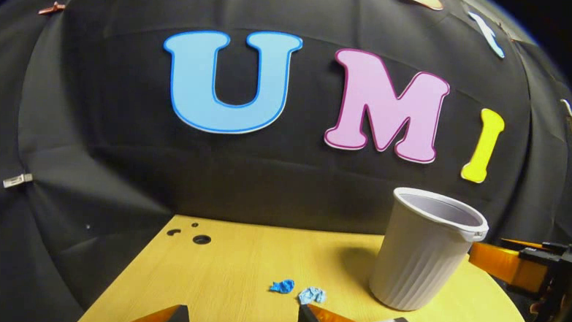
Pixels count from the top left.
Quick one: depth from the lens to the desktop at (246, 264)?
About 51.4 centimeters.
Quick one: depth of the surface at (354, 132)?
About 60.9 centimeters.
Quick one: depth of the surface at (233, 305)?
About 36.2 centimeters.
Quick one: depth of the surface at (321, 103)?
About 58.4 centimeters.
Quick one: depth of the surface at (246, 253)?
About 56.8 centimeters.
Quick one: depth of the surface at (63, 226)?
About 41.8 centimeters.
